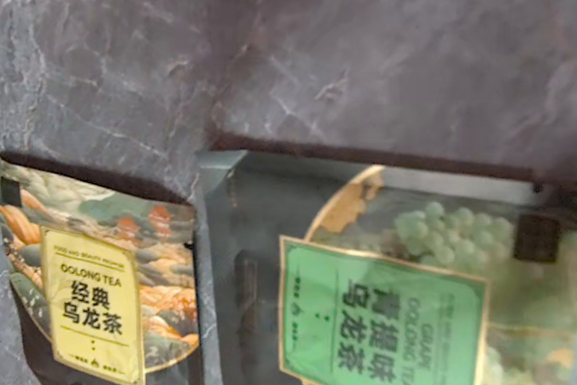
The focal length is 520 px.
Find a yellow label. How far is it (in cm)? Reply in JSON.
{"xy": [93, 298], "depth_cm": 16.9}
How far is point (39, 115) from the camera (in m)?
0.159
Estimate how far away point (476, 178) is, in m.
0.111
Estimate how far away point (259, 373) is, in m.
0.150
